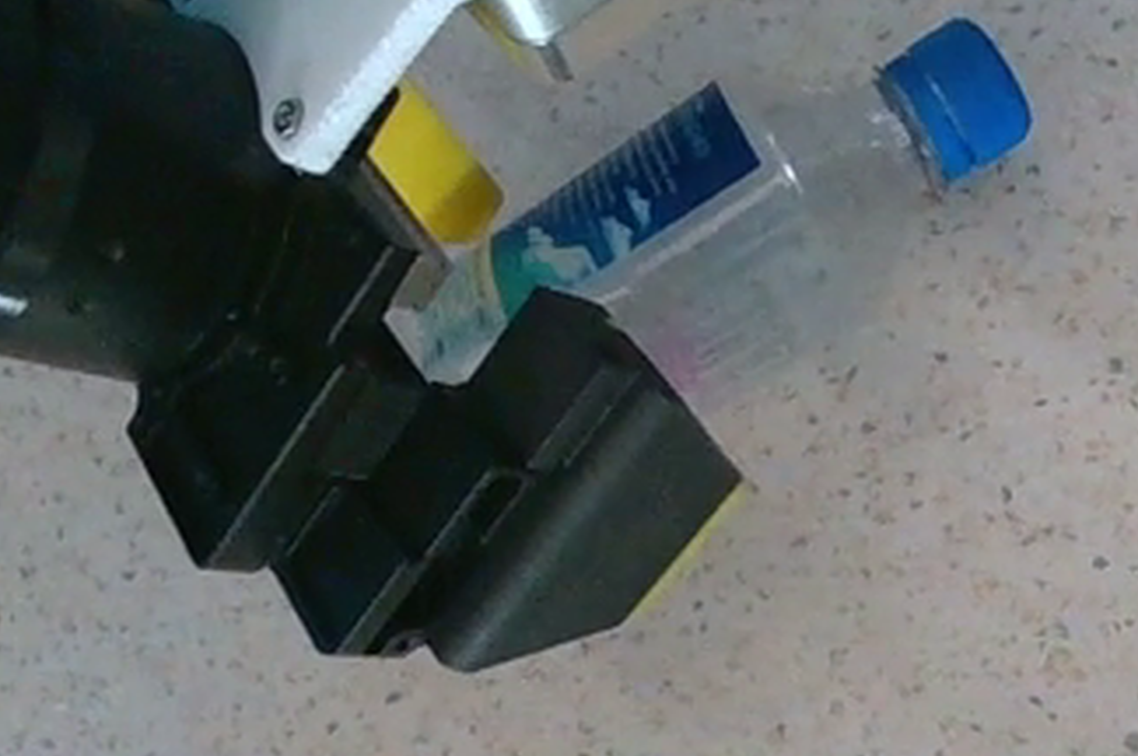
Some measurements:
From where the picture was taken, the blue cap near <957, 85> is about 28.8 cm away.
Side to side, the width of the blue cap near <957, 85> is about 2.2 cm.
